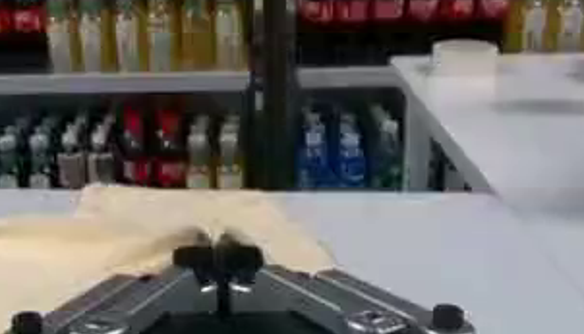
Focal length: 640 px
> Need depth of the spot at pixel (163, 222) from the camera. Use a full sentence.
Seen from the camera, the spot at pixel (163, 222) lies at a depth of 0.56 metres.
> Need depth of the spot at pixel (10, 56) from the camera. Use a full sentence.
Seen from the camera, the spot at pixel (10, 56) lies at a depth of 1.32 metres.
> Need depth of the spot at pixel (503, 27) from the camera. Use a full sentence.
Seen from the camera, the spot at pixel (503, 27) lies at a depth of 1.37 metres.
